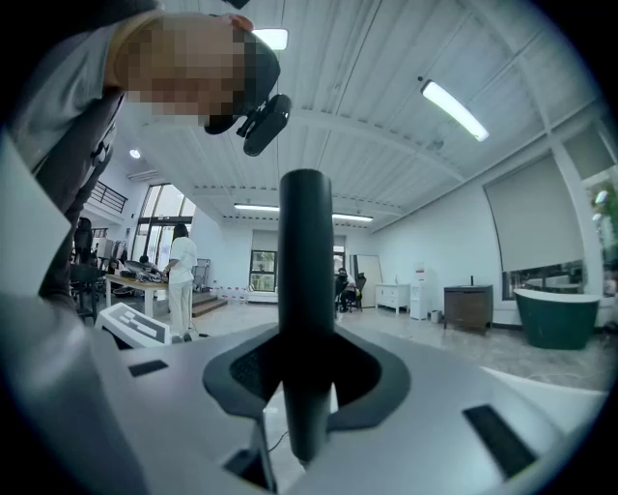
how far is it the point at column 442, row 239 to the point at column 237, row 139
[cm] Roughly 432.7cm in a straight line.
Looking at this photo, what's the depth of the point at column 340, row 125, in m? Estimated at 1.394m.
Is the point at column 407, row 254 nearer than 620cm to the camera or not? yes
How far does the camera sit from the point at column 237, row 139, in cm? I'd say 174.8cm.
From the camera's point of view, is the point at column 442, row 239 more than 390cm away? no
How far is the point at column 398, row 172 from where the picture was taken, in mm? Estimated at 2325mm.
